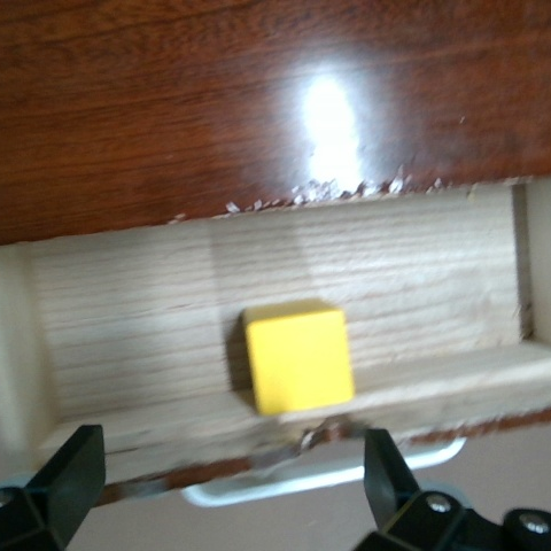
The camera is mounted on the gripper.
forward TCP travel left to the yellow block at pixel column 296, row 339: 0.064m
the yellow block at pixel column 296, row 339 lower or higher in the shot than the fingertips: higher
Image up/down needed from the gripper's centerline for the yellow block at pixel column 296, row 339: up
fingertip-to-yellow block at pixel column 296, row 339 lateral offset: 0.026m to the right
